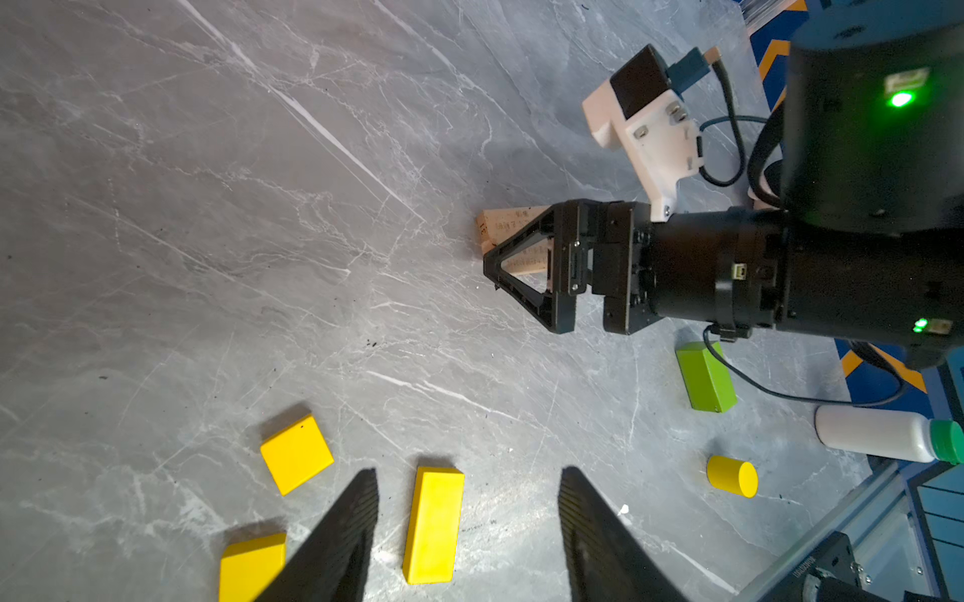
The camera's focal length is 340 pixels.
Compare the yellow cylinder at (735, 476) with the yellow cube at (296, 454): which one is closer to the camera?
yellow cube
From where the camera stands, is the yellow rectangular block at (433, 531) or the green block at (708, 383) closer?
yellow rectangular block
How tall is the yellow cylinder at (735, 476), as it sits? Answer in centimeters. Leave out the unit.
3.1
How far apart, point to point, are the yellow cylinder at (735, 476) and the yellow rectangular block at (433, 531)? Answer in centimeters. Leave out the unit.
30.1
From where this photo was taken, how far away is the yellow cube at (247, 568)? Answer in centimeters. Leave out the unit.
17.9
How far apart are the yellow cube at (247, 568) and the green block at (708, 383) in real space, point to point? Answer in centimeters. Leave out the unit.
39.1
